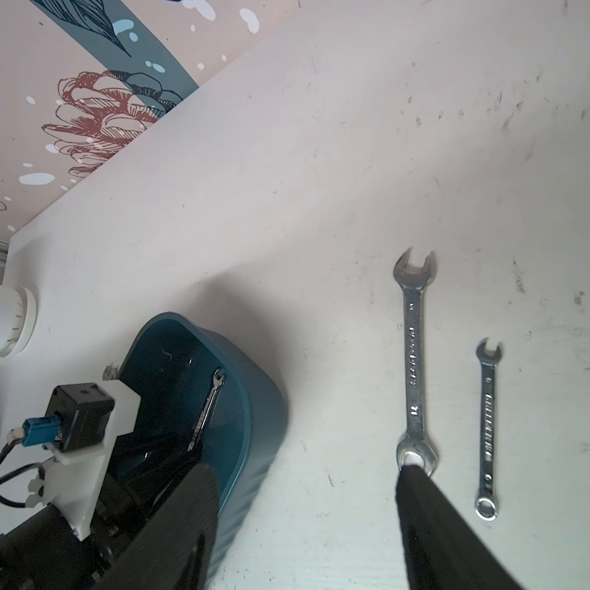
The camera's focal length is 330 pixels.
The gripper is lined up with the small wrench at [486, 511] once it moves 11.0 cm right and 11.3 cm down.
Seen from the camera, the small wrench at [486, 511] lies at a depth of 20.1 cm.
